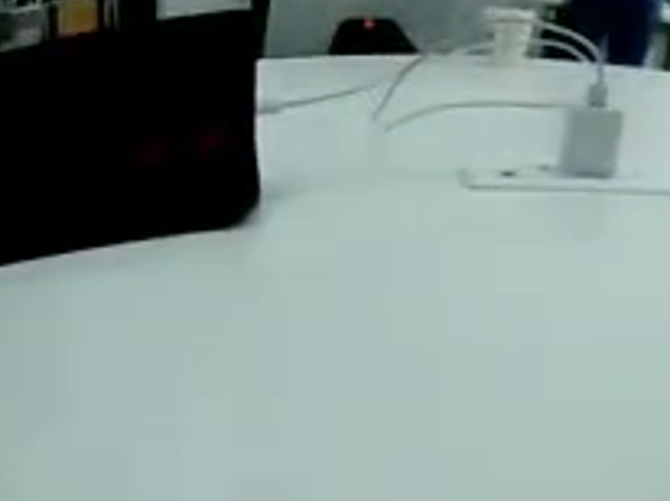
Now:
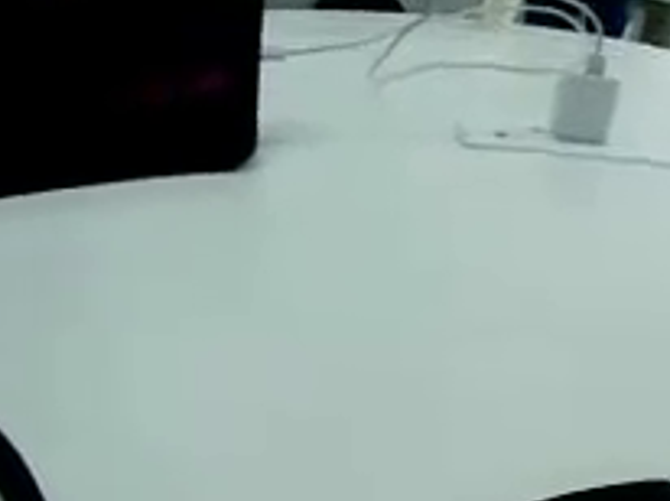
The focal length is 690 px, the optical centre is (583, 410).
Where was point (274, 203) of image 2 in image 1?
[276, 256]
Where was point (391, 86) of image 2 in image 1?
[396, 130]
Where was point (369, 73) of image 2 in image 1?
[372, 118]
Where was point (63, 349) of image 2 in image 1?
[61, 416]
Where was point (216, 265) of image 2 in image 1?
[212, 324]
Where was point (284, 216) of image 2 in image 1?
[285, 269]
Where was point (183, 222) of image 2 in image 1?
[183, 282]
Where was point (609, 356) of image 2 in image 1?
[610, 400]
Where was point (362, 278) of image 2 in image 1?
[357, 331]
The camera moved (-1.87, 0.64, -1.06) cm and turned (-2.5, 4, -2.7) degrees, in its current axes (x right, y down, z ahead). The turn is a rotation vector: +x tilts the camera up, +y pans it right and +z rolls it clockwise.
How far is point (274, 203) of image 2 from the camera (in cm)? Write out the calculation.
In image 1: (276, 256)
Lens distortion: too large to triangulate
Depth by eye ≈ 33.1 cm
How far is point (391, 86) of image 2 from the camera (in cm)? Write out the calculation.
In image 1: (396, 130)
Lens distortion: too large to triangulate
Depth by eye ≈ 55.1 cm
